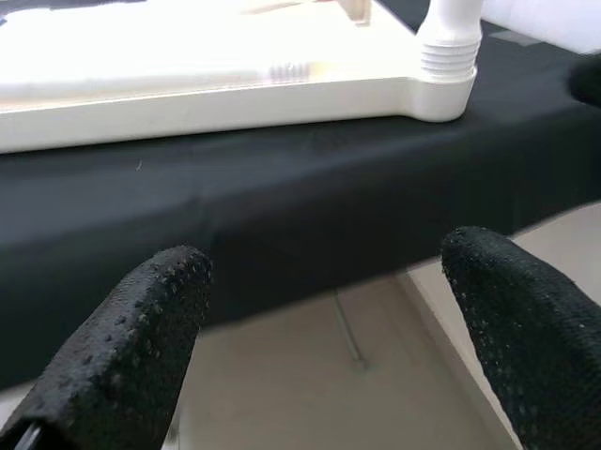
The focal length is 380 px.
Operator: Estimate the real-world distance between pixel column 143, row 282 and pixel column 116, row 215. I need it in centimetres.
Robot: Approximately 18.3 centimeters
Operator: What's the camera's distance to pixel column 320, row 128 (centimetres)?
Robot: Approximately 29.7 centimeters
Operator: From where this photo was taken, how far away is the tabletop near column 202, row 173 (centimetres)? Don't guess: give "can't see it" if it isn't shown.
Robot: Approximately 26.1 centimeters
